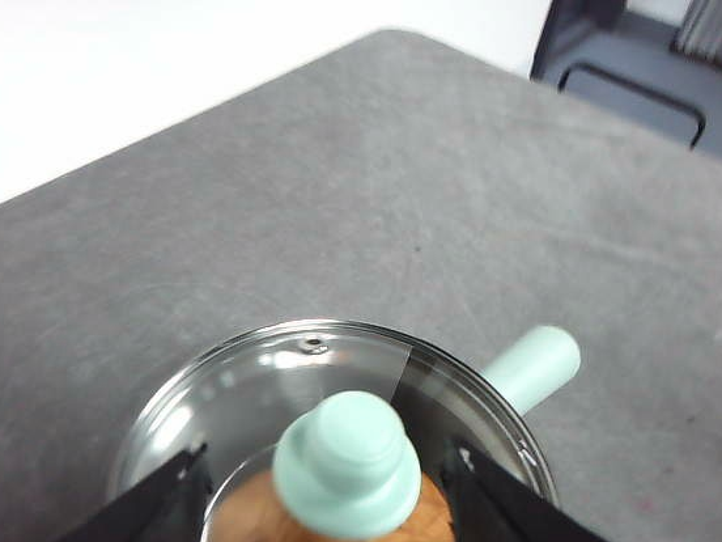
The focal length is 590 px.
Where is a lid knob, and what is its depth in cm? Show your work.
Pixel: (347, 464)
Edge pixels: (314, 407), (378, 536)
Apparent size = √((378 - 314)² + (536 - 407)²) = 144 px
True size ≈ 4.5 cm
Depth = focal length · true size / apparent size = 590 · 4.5 / 144 = 18.4 cm
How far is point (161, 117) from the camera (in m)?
0.600
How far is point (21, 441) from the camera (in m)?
0.367
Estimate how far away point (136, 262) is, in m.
0.477
